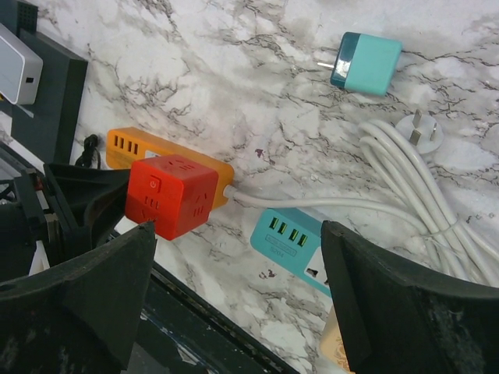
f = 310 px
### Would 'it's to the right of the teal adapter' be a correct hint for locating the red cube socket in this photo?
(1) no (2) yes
1

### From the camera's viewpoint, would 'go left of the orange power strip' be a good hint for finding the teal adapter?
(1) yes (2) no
2

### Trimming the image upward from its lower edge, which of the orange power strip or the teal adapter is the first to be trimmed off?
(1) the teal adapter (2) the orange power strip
2

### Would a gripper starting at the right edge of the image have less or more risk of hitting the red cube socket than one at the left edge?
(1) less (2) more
1

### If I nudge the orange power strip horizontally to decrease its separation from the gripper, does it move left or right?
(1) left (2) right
2

